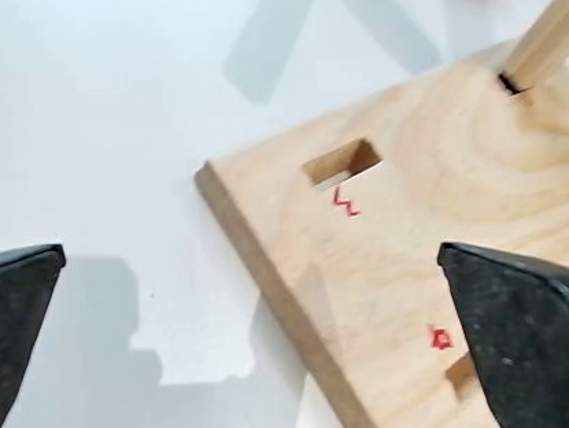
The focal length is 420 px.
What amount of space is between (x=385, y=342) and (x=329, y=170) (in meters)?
0.07

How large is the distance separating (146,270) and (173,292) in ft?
0.04

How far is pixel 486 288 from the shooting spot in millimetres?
84

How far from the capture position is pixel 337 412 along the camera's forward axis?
0.15 metres

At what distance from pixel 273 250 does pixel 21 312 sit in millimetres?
85

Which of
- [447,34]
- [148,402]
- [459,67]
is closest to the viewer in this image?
[148,402]

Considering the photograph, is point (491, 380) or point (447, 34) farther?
point (447, 34)

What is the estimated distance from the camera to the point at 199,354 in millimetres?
144

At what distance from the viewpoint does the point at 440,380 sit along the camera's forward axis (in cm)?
14.7

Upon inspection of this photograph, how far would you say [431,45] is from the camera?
0.871 feet

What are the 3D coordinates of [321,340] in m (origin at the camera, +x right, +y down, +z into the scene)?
(0.012, 0.043, 0.141)

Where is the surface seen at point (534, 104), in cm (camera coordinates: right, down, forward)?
(13.3, -5.8, 23.7)

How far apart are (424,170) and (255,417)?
123 millimetres

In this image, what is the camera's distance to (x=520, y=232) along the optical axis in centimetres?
19.2

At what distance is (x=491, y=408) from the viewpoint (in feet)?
0.27

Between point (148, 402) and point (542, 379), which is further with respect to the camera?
point (148, 402)

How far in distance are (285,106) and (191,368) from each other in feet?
0.42

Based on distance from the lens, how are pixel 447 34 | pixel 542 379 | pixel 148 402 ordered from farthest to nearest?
1. pixel 447 34
2. pixel 148 402
3. pixel 542 379

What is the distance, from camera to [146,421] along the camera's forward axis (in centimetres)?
12.9

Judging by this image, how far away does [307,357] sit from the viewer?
0.15m

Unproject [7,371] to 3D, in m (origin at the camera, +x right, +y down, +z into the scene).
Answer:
(-0.052, 0.030, 0.074)

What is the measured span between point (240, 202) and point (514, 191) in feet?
0.43
